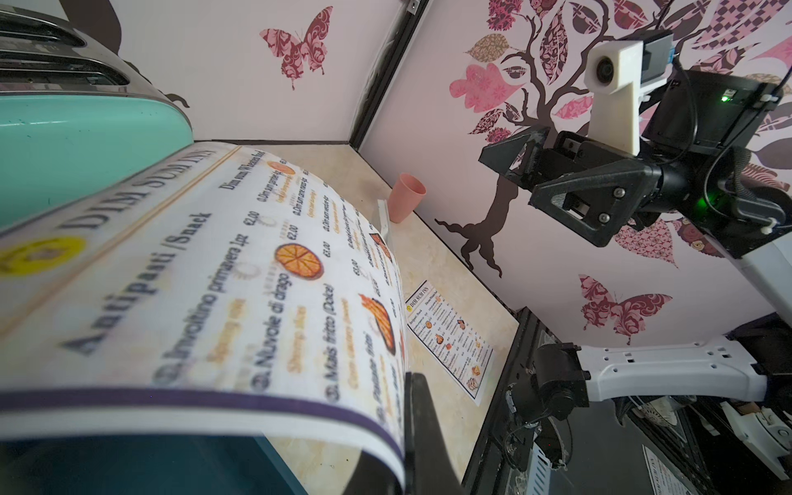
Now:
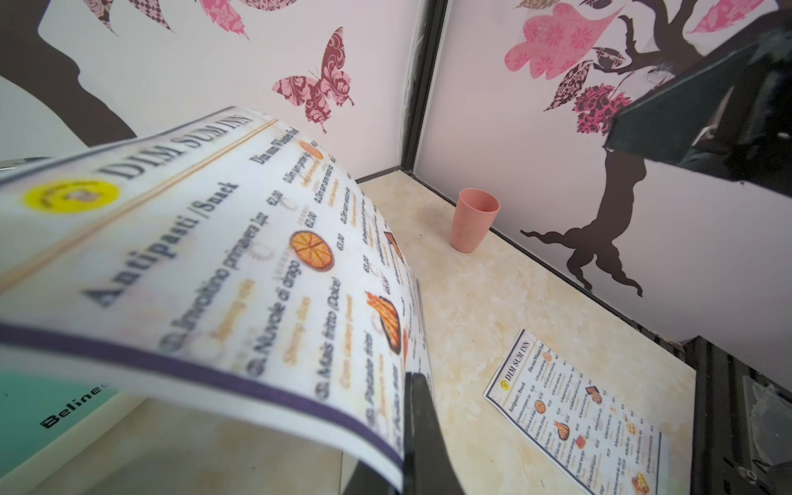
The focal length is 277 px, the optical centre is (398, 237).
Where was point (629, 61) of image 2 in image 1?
[522, 119]
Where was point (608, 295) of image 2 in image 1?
[481, 273]
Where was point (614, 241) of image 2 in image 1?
[492, 237]
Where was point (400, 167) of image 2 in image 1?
[349, 142]
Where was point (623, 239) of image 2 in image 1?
[497, 236]
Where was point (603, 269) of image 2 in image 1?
[482, 256]
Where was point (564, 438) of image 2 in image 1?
[439, 343]
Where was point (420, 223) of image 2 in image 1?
[362, 192]
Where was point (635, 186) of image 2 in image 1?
[510, 201]
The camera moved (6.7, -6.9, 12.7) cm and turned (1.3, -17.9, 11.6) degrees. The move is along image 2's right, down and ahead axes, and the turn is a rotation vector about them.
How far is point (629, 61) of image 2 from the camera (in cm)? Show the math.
Same point in image 1: (522, 119)
Lens distortion: small, but non-square pixels can throw off triangulation
Depth ≈ 44.4 cm
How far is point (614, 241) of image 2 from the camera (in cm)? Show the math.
Same point in image 1: (492, 237)
Lens distortion: small
With the camera's turn undone = (492, 237) rotated by (-1.3, 17.9, -11.6) degrees = (602, 212)
Parallax in y = 212 - 241 = -29 px
Pixels from centre = 212 - 237 = -25 px
Depth = (focal length × move down - pixels from centre × move ahead) / parallax = (277 × (-6.9) - (-25) × 12.7) / (-29) = (-1911.3 - (-317.5)) / (-29) = -1593.8 / (-29) = 55.0 cm
